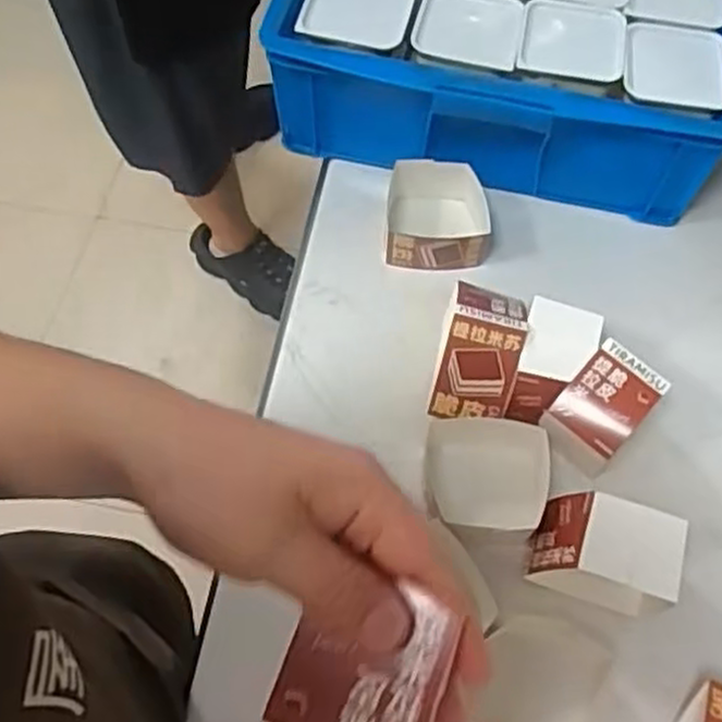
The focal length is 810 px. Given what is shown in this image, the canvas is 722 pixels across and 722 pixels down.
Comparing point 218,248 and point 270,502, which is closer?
point 270,502

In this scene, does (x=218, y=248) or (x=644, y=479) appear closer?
(x=644, y=479)

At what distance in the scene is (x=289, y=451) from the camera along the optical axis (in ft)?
1.006

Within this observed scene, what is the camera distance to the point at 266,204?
1.842 metres

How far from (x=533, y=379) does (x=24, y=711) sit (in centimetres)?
41.6

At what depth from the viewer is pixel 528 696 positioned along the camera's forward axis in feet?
2.016

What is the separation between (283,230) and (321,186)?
1.069 metres

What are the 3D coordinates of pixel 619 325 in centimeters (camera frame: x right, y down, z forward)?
(24.3, -3.6, 74.5)

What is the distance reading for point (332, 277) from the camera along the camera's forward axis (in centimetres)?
76.4

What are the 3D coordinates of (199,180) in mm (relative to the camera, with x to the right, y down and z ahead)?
(-258, -298, 1306)

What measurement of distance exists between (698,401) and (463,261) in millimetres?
247

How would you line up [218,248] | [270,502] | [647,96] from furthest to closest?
1. [218,248]
2. [647,96]
3. [270,502]

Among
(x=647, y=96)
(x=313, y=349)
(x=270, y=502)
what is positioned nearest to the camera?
(x=270, y=502)

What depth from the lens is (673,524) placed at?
0.578 meters

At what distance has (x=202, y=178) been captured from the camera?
130.4cm

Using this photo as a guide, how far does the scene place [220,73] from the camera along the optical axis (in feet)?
3.892

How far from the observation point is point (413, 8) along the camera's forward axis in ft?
2.281

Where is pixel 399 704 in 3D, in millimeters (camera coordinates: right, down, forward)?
(15, 122, 304)

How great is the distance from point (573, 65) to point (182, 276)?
1285 mm

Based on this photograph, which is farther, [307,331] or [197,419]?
[307,331]

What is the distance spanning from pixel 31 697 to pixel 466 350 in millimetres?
392

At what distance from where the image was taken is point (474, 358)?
641mm

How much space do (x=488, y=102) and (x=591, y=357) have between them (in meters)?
0.227
